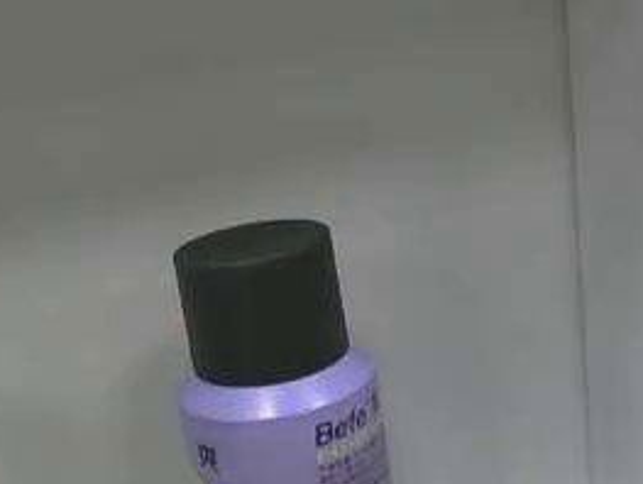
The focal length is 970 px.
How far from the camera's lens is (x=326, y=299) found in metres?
0.20

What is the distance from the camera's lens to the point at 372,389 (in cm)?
20.6

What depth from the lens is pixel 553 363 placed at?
0.28 metres

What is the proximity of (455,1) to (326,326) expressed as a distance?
0.10 meters

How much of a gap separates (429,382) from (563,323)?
4.1cm

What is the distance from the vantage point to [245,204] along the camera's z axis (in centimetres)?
25.0

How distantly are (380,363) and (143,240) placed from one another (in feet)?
0.24

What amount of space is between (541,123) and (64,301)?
133 mm

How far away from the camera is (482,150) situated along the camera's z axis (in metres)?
0.26

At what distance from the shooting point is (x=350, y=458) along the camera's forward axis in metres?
0.20

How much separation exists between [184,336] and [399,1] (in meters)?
0.10

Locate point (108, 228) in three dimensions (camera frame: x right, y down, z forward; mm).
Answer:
(-55, -3, 244)

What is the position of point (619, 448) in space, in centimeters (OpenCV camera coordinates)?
(7.8, 5.5, 25.5)

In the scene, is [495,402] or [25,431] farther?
[495,402]

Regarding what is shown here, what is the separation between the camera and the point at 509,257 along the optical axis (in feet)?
0.88

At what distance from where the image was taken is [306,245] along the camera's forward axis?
0.642 ft

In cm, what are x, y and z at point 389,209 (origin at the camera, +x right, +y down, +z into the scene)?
(1.8, -0.8, 25.8)

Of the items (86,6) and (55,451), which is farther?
(55,451)

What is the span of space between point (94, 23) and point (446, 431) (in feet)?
0.48

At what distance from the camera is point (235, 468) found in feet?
0.65
